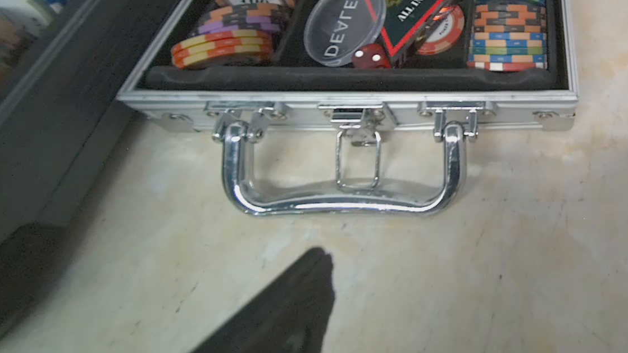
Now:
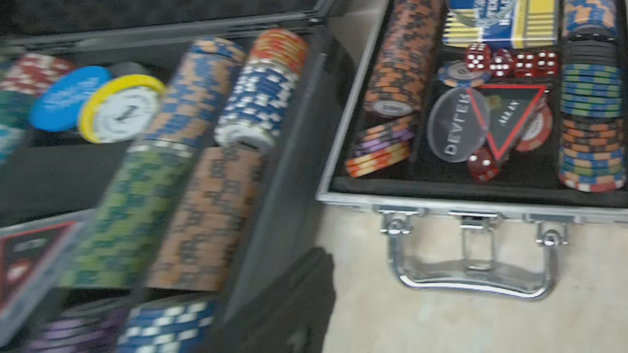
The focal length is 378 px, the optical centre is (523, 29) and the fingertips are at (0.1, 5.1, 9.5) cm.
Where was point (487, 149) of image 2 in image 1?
[379, 45]
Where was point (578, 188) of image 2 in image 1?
[490, 68]
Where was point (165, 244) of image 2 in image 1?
out of view
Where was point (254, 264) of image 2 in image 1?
out of view
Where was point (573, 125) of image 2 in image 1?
[486, 8]
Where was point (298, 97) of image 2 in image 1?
out of view
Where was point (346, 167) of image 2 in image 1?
[170, 55]
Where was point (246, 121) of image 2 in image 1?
out of view
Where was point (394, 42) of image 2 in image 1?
out of view
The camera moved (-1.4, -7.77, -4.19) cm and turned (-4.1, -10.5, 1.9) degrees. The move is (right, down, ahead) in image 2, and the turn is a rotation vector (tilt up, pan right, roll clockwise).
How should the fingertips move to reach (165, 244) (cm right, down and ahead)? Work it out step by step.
Match in image 1: out of view, so can't triangulate
Depth by eye ≈ 19.7 cm
Right of the camera ≈ -18.7 cm
Down from the camera ≈ 10.4 cm
From the fingertips = (right, down, depth) - fingertips = (-18.7, 10.4, 19.7) - (0.1, 5.1, 9.5) = (-18.8, 5.3, 10.2) cm
Between the fingers? no
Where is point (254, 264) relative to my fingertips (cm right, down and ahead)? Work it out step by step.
Match in image 1: out of view, so can't triangulate
Depth by eye ≈ 20.2 cm
Right of the camera ≈ -14.4 cm
Down from the camera ≈ 11.7 cm
From the fingertips = (right, down, depth) - fingertips = (-14.4, 11.7, 20.2) - (0.1, 5.1, 9.5) = (-14.5, 6.6, 10.7) cm
Between the fingers? no
